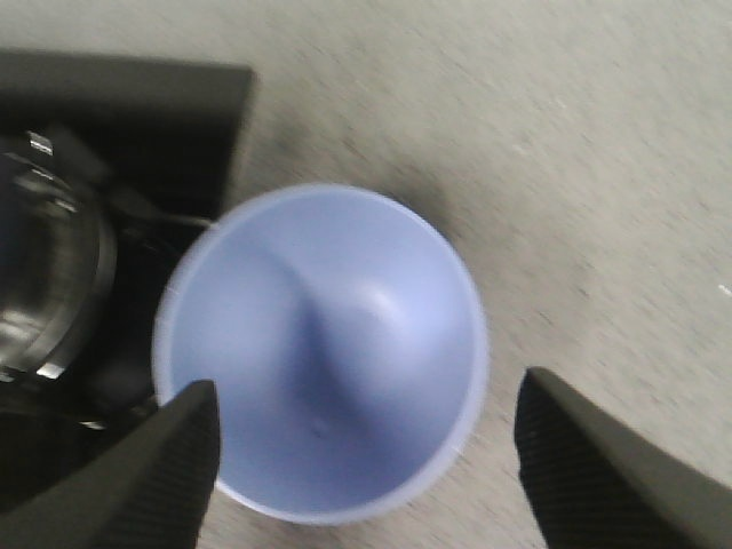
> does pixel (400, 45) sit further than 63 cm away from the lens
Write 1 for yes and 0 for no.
0
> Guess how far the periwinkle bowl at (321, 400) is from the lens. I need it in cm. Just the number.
30.2
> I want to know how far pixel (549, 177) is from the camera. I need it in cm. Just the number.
33.8
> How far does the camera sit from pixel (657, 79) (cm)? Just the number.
35.1
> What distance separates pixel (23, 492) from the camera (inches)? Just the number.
12.2
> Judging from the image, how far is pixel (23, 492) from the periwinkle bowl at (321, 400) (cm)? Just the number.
17.4
